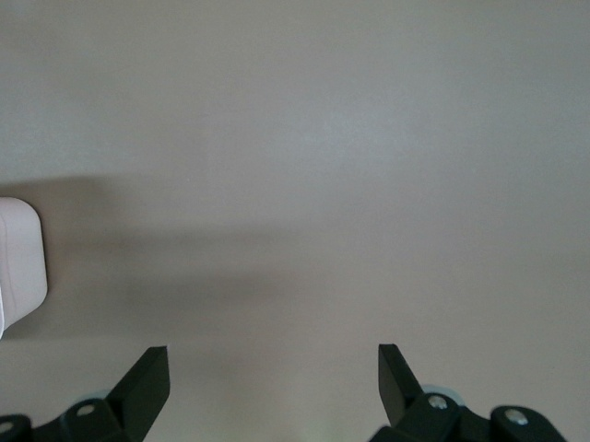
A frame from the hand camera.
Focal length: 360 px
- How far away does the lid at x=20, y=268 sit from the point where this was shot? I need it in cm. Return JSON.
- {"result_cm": 52.2}
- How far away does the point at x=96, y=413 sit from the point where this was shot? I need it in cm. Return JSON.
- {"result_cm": 10.4}
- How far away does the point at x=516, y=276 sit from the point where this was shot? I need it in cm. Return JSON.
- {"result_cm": 61.7}
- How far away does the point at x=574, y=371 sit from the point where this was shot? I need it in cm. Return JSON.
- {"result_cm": 64.1}
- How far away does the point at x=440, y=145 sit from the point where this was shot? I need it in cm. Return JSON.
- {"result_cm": 58.7}
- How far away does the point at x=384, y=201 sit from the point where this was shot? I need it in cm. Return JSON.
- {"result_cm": 59.8}
